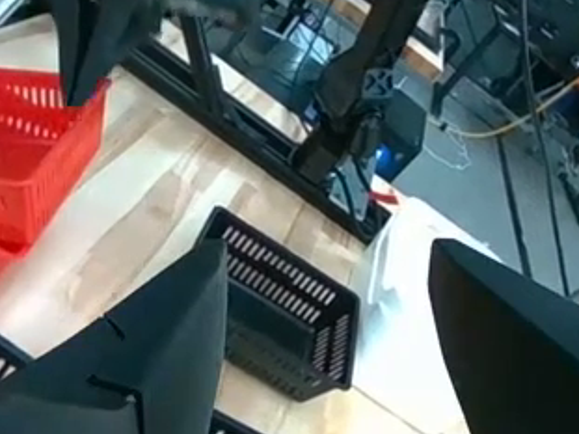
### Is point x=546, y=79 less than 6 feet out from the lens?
No.

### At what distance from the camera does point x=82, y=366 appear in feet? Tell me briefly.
Around 0.2 feet.

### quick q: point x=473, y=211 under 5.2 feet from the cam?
No.

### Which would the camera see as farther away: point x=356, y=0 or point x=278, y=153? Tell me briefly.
That's point x=356, y=0.

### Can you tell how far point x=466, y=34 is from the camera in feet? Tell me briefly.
12.0 feet, roughly.

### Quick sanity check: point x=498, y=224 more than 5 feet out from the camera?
Yes.

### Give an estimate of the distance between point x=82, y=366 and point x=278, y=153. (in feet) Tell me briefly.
approx 2.1 feet

